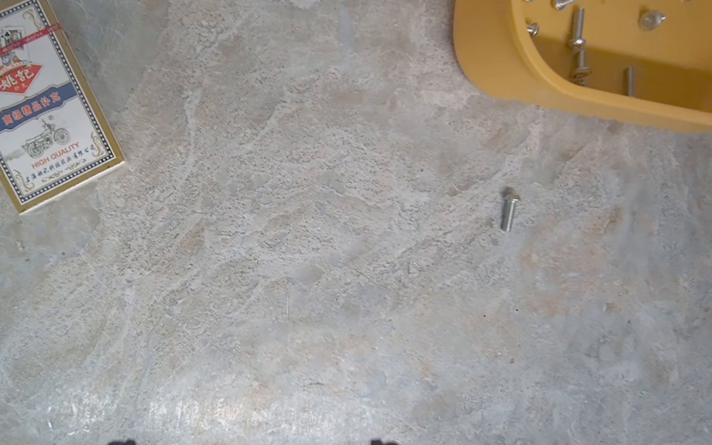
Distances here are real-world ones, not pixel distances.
How far does the spot at pixel <128, 435> sit from the spot at pixel <63, 426>?
About 36 mm
What distance separates the spot at pixel <128, 435> from the camera?
About 223 mm
Camera distance of the spot at pixel <63, 426>?
About 207 mm
Which would the camera see as farther away: the spot at pixel <266, 231> or the spot at pixel <656, 288>?
The spot at pixel <656, 288>
What distance separates the spot at pixel <507, 177> from the camera?
About 310 mm
Need depth of the spot at pixel <603, 428> from the camera.
About 367 mm
Quick one: depth of the spot at pixel <491, 12>?
About 237 mm
Length of the straight line joining the spot at pixel <507, 177> and the spot at pixel <266, 231>?
About 166 mm
